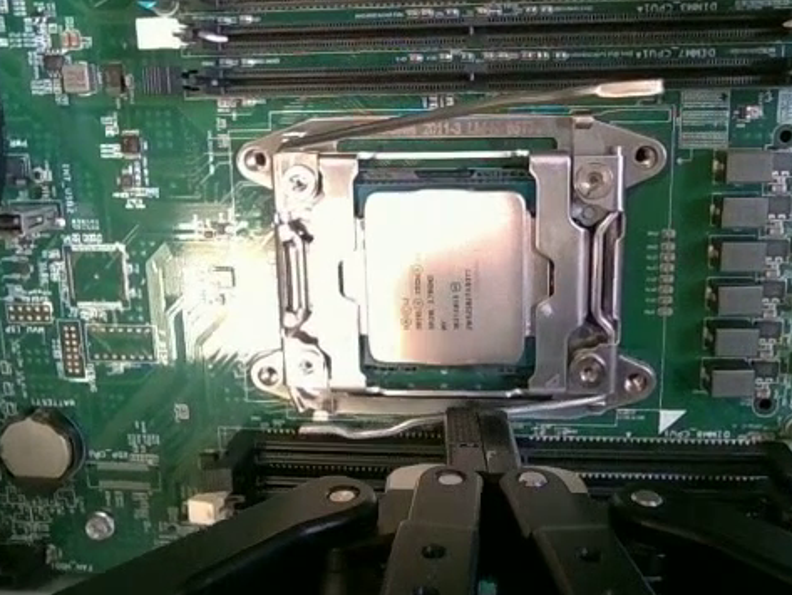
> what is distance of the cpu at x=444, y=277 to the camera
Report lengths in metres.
~0.156 metres
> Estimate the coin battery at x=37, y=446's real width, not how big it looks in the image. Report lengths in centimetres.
~2.3 centimetres
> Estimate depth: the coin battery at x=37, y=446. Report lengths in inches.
~7.0 inches
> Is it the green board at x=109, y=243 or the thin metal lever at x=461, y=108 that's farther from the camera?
The green board
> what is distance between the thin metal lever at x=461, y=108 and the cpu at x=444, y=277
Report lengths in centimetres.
~4.0 centimetres
